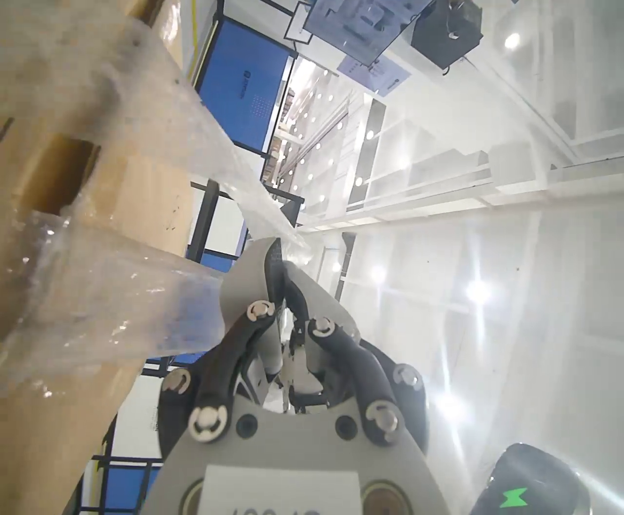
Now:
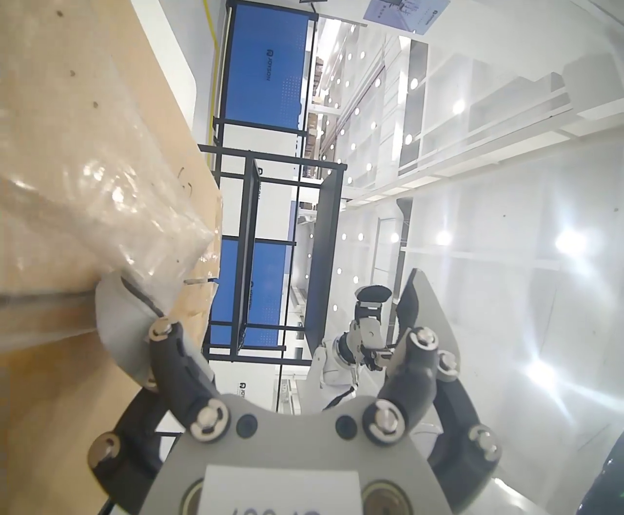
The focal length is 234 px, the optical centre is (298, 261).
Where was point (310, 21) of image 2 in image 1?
[290, 57]
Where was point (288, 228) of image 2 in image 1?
[237, 244]
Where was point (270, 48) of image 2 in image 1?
[248, 69]
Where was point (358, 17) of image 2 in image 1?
[332, 66]
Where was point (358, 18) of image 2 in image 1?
[332, 67]
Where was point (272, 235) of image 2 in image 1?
[222, 248]
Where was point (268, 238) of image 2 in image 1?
[217, 250]
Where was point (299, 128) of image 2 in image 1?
[263, 149]
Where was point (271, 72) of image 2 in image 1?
[245, 92]
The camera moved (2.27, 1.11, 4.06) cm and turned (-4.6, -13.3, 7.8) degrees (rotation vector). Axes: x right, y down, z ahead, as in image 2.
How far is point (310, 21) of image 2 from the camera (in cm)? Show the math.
Same point in image 1: (290, 57)
Lens distortion: too large to triangulate
Depth by eye ~ 282.0 cm
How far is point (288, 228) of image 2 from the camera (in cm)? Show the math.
Same point in image 1: (237, 244)
Lens distortion: small
With the camera's turn undone = (237, 244) rotated by (4.6, 13.3, -7.8) degrees = (289, 230)
Disparity in y = 230 - 228 = 2 px, too small to triangulate
Depth by eye ~ 320.7 cm
